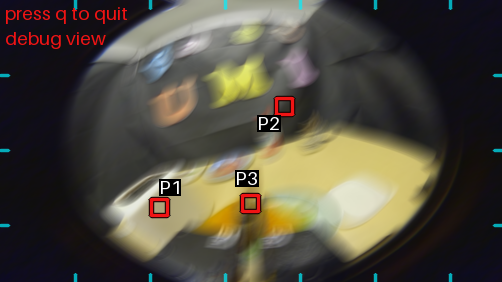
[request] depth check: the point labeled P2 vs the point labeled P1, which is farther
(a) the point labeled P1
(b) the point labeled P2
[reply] (b)
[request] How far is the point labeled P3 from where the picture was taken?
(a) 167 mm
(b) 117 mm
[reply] (b)
